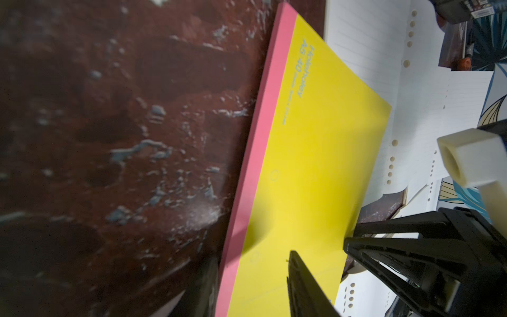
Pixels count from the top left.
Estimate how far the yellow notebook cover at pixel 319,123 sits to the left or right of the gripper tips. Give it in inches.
Right 1.8 in.

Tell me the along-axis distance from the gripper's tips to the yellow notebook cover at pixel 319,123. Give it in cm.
5.7 cm.

